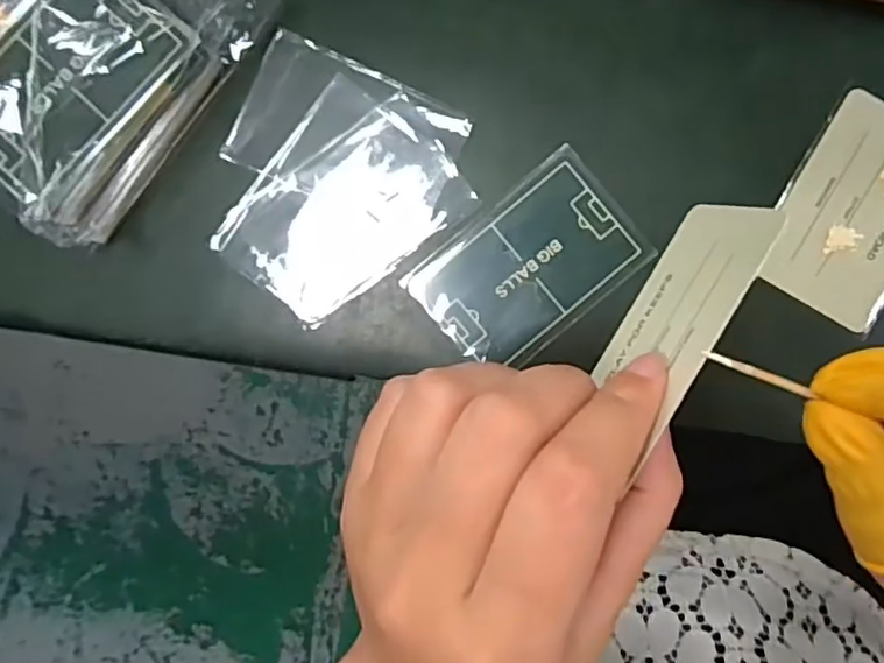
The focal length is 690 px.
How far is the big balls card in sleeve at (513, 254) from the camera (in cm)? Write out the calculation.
Opposite edges: (445, 335), (610, 197)
True size ≈ 8.7 cm
Apparent size = √((610 - 445)² + (335 - 197)²) = 215 px
Depth = focal length × true size / apparent size = 690 × 8.7 / 215 = 27.9 cm
